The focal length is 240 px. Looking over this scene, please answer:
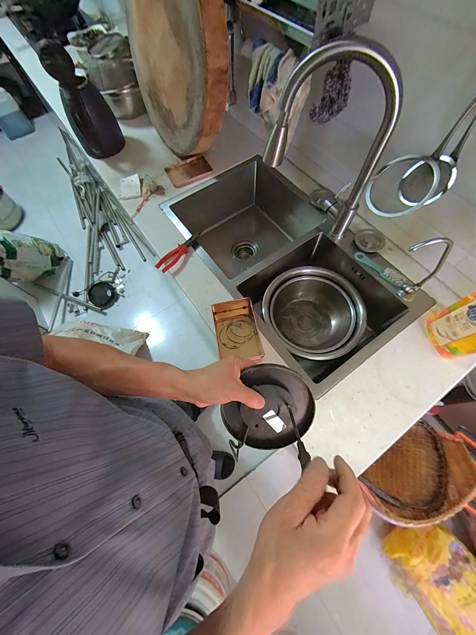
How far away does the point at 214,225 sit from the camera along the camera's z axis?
101.5 centimetres

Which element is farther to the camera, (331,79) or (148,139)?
(148,139)

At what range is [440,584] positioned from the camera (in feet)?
2.95

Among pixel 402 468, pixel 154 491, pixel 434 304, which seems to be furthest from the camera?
pixel 402 468

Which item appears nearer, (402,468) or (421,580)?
(402,468)

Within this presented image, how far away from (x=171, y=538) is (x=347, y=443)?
39.8cm

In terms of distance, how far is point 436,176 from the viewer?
50.5 cm

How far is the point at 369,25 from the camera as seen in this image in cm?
48.5

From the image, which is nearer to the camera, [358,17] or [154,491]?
[154,491]

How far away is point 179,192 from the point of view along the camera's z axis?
845 millimetres

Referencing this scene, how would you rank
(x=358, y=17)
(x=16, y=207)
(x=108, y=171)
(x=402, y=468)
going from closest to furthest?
(x=358, y=17) → (x=402, y=468) → (x=108, y=171) → (x=16, y=207)

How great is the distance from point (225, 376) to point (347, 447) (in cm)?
35.0

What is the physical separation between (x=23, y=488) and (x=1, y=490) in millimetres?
14

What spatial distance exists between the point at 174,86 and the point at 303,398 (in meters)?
0.91

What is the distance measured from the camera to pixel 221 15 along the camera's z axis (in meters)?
0.54

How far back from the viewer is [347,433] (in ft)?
1.76

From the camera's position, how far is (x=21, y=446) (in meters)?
0.19

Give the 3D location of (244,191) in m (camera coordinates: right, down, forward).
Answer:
(0.025, -0.502, 0.970)

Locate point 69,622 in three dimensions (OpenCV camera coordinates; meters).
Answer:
(-0.115, 0.206, 0.165)

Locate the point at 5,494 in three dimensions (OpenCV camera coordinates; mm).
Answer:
(-163, 124, 168)

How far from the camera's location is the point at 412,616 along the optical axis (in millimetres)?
963

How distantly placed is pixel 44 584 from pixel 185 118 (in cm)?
98.0

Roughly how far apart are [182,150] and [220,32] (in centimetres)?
33.9
